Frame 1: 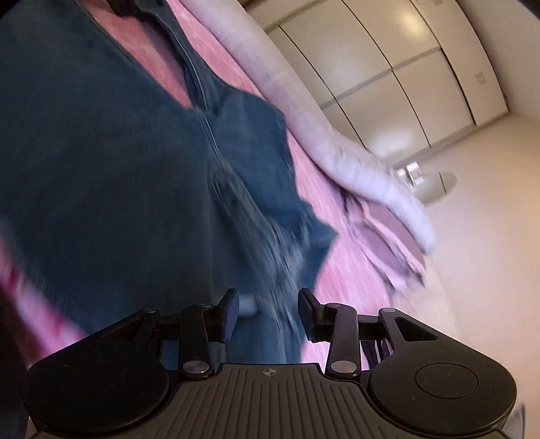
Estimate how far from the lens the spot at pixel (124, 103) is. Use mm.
158

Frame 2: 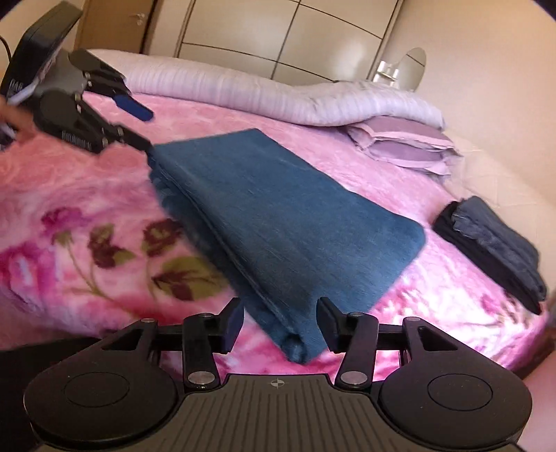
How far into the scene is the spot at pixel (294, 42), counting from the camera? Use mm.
1746

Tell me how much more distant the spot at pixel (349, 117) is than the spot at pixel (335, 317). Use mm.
666

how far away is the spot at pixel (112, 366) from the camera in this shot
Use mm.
54

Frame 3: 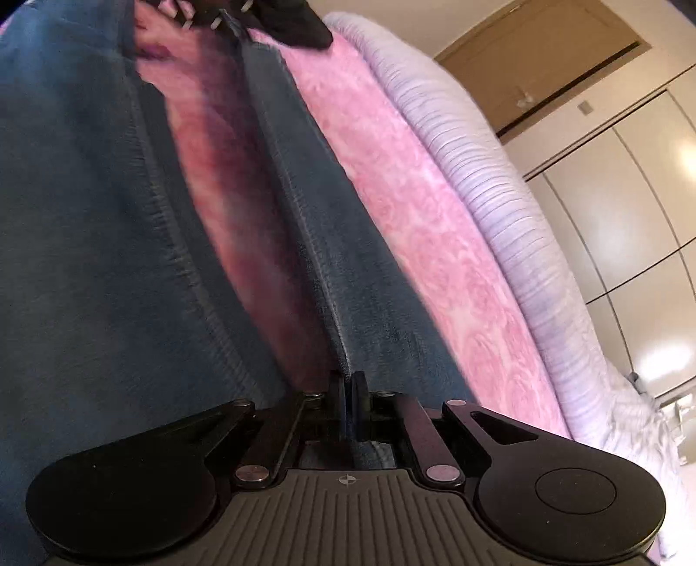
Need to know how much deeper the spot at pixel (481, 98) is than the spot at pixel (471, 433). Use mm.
1686

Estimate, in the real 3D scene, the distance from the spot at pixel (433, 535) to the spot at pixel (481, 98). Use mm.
2372

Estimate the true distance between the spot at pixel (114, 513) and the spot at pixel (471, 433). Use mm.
79

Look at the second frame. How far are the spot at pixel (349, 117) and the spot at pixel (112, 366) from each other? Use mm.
878

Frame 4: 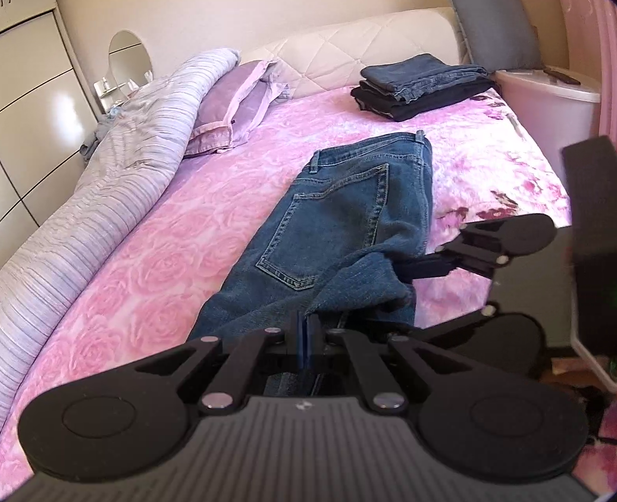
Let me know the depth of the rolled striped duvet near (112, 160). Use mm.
791

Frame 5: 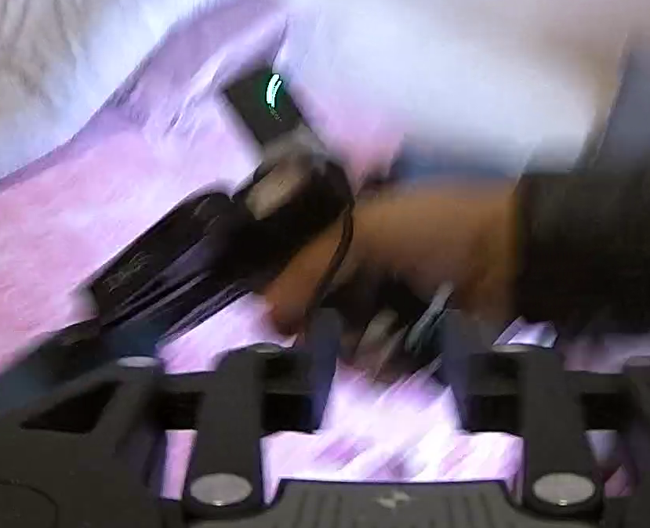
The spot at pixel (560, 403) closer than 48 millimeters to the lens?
No.

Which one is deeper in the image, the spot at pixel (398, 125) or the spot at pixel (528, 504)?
spot at pixel (398, 125)

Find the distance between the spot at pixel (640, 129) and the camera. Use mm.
790

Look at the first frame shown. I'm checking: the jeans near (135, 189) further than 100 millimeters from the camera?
Yes.

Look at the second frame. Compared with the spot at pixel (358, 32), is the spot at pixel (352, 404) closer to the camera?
Yes.

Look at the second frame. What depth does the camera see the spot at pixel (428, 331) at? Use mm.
76

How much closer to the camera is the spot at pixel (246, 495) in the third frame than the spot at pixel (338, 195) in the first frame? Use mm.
928

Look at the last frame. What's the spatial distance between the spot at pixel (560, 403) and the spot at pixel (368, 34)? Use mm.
1291

